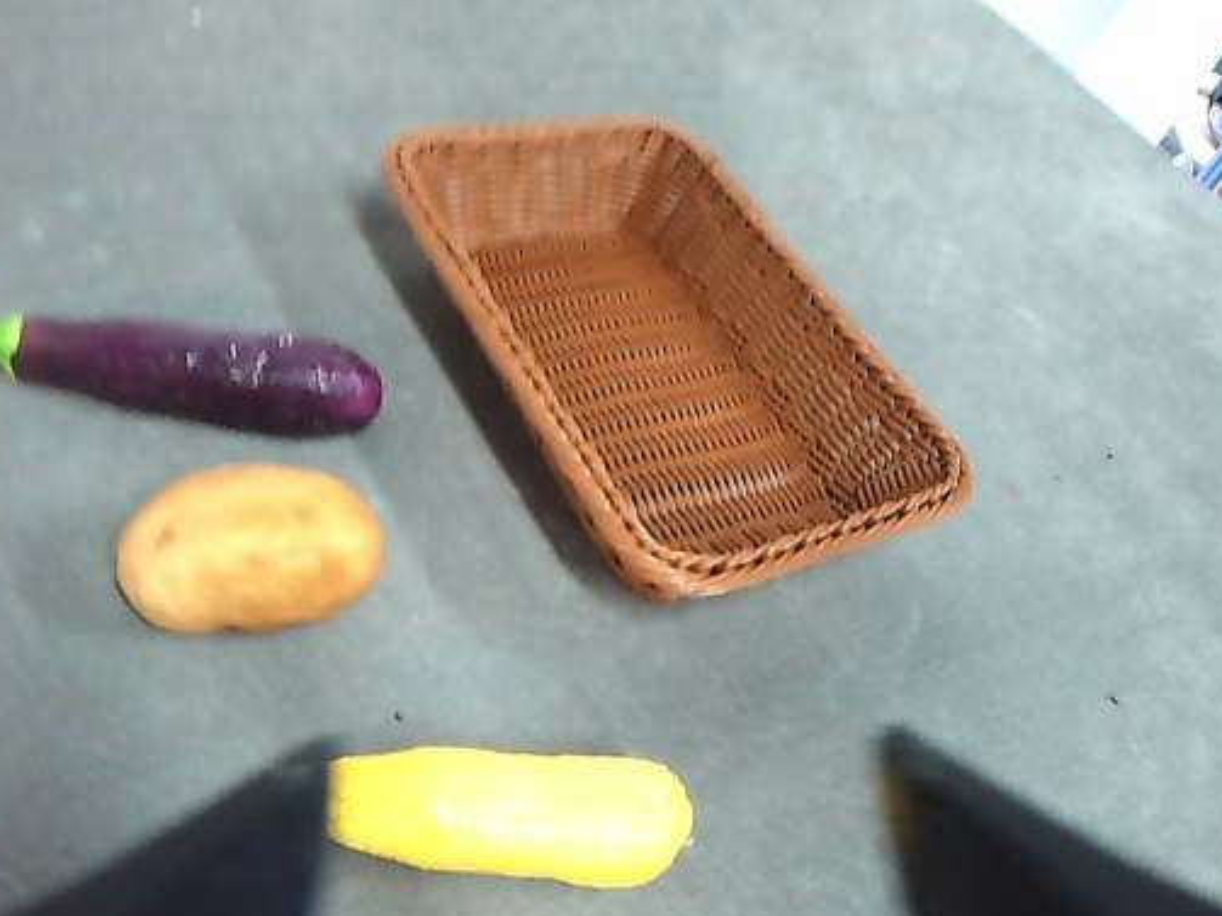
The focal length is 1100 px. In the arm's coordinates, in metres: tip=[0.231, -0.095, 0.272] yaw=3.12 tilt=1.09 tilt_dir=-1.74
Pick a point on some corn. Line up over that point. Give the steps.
Corn: at (513, 815)
Going straight down, the gripper lands: below the picture
Offset right in the picture ≈ 0.027 m
Offset up in the picture ≈ 0.106 m
Picture right, in the arm's axes = (cos(yaw), sin(yaw)) = (cos(3.12), sin(3.12)) = (-1.000, 0.022)
Picture up, in the arm's axes = (-sin(yaw), cos(yaw)) = (-0.022, -1.000)
Move = offset right * picture right + offset up * picture up = 0.027 * (-1.000, 0.022) + 0.106 * (-0.022, -1.000) = (-0.029, -0.105) m
New position = tip + move = (0.231, -0.095) + (-0.029, -0.105) = (0.202, -0.200) m
Distance to move = sqrt((-0.029)^2 + (-0.105)^2) = 0.109 m
Lined up already (within 0.02 m)? 0.109 >= 0.02, so no
